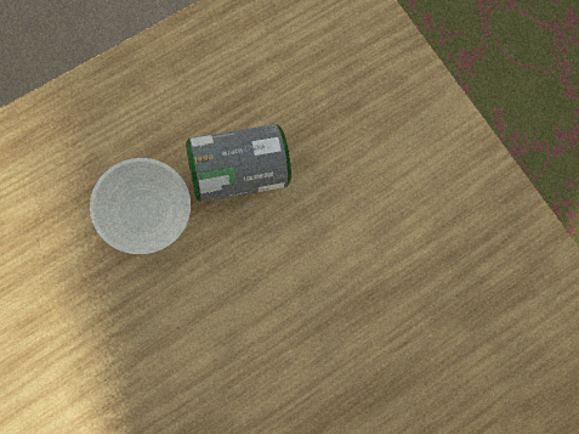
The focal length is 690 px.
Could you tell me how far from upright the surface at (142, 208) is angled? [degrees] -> 90
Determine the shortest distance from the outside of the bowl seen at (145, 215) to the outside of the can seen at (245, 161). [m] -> 0.006
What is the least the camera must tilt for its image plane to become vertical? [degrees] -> 75
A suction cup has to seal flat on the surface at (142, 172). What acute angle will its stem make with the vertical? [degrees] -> 54
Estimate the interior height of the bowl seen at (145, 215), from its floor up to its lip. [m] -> 0.036
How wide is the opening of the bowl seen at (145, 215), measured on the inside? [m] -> 0.102
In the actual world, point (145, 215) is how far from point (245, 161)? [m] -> 0.141
